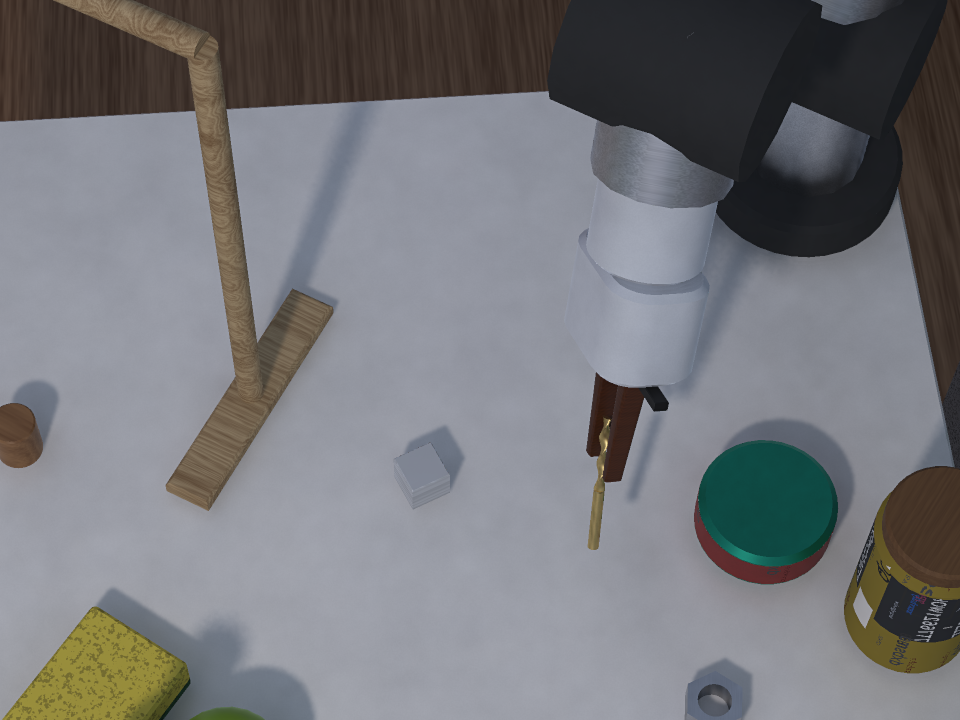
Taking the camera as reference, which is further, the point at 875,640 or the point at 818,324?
the point at 818,324

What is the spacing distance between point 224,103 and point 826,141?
442 millimetres

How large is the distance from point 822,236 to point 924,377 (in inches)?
4.42

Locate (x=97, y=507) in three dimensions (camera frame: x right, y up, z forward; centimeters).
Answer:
(-23.6, -9.1, 143.3)

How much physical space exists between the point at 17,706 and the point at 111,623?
0.237ft

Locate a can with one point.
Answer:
(765, 512)

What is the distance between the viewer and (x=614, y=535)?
1.430 m

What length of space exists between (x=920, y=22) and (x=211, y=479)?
0.509 m

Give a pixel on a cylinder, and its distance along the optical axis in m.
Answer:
(19, 436), 1.417 m

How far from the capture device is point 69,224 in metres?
1.534

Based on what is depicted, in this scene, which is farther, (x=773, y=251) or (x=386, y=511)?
(x=773, y=251)

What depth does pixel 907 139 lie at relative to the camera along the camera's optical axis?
2.378m

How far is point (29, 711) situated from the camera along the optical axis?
1.338 meters

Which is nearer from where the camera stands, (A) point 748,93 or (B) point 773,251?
(A) point 748,93

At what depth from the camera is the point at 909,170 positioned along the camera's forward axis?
235.9cm

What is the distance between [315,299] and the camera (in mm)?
1497

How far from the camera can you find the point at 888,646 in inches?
53.50

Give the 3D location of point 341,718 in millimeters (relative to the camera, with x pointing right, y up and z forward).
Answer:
(-82, -211, 1368)

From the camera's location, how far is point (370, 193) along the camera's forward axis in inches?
61.04
